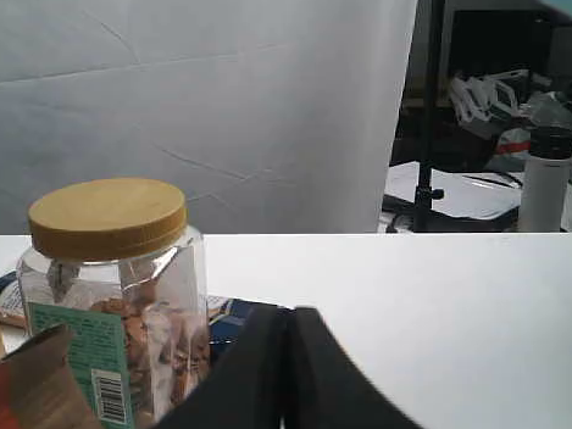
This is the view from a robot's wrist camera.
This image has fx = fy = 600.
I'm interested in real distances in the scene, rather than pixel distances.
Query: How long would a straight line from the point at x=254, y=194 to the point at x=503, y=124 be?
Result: approximately 2.167 metres
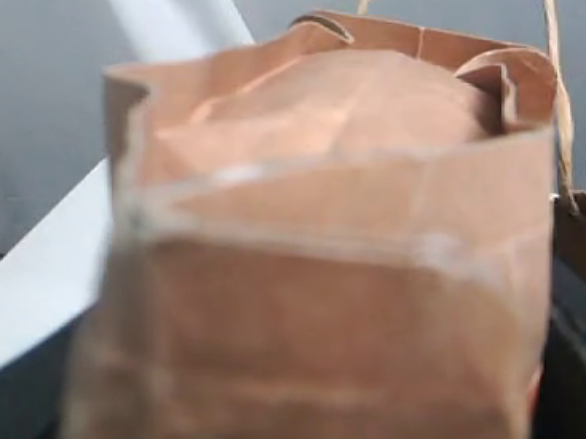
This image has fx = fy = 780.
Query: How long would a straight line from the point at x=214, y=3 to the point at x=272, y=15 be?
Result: approximately 0.081 metres
